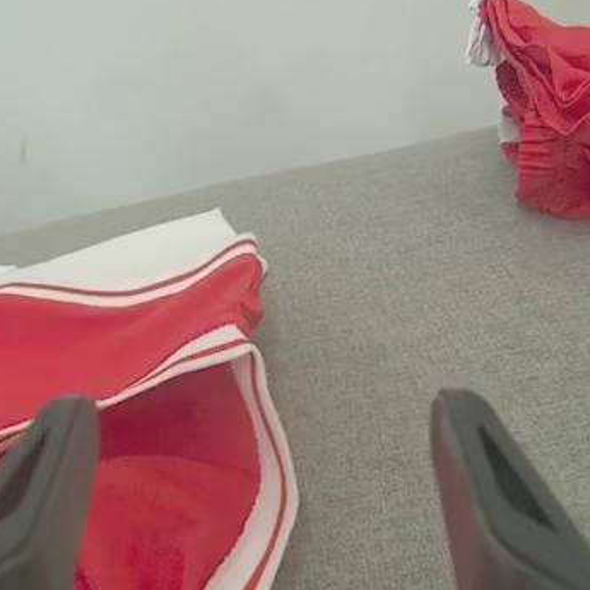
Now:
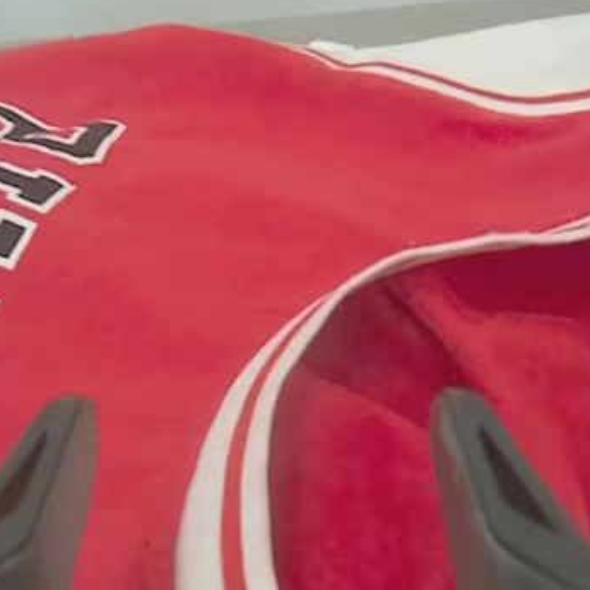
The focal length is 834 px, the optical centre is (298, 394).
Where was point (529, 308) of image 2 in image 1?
[115, 454]
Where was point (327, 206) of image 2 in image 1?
out of view
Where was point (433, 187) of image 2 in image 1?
[50, 375]
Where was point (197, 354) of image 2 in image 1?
out of view
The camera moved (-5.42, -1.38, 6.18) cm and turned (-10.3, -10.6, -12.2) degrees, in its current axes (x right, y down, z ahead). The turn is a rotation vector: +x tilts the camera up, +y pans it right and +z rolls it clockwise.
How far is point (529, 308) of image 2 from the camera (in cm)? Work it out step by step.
Match in image 1: (115, 454)
Lens distortion: small
Without the rotation = (115, 454) rotated by (10.3, 10.6, 12.2) degrees = (278, 281)
Parallax in x = 278 - 529 = -251 px
Pixels from centre = 278 - 298 = -20 px
Depth = (focal length * move right - pixels from centre * move ahead) / parallax = (834 * (-5.42) - (-20) * 6.18) / (-251) = (-4520.28 - (-123.6)) / (-251) = -4396.68 / (-251) = 17.5 cm
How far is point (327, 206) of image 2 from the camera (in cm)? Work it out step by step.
Match in image 1: out of view, so can't triangulate
Estimated depth: about 19.4 cm
